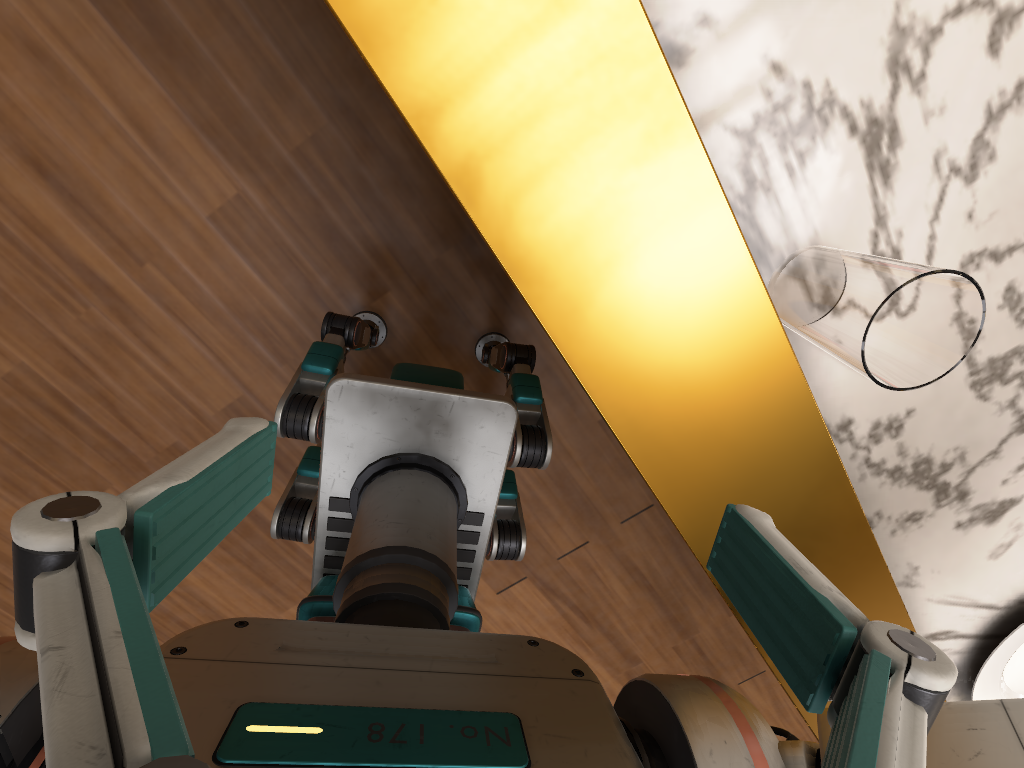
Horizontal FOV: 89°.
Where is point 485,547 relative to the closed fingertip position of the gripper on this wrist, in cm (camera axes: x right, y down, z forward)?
(-4.5, 26.0, 77.4)

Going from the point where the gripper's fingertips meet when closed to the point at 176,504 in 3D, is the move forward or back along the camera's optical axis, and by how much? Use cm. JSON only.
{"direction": "back", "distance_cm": 5.7}

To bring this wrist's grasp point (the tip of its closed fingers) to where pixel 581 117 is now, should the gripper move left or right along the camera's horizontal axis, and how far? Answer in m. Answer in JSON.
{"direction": "right", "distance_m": 0.043}

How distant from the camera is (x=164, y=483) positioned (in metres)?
0.114

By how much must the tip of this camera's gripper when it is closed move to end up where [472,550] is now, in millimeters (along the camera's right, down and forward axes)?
(-68, 264, 771)

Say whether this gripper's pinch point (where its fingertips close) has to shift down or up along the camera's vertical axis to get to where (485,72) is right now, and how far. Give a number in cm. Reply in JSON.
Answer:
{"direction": "up", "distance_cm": 20.5}

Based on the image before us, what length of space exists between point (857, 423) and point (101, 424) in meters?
1.647

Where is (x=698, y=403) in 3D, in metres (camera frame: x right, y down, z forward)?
(0.136, 0.014, 0.380)

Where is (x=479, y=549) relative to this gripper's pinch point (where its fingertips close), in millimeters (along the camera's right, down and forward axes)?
(-56, 264, 774)

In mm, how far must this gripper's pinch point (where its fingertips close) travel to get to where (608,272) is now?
208

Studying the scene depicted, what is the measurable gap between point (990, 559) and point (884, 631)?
1.980ft

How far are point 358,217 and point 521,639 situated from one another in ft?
3.316

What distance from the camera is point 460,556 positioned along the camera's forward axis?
940 mm

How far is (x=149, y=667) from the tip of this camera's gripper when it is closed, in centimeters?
10.8

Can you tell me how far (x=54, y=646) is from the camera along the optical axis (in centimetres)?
7.9

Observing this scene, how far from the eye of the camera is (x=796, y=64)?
331 mm

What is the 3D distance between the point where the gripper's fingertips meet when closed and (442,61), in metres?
0.238

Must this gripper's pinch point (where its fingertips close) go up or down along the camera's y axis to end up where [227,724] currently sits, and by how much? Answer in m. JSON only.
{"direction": "down", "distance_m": 0.202}

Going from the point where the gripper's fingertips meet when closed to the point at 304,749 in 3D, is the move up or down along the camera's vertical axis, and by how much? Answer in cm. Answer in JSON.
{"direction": "down", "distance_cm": 21.0}

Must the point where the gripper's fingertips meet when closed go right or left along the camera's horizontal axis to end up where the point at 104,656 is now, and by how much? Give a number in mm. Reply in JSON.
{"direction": "left", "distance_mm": 53}
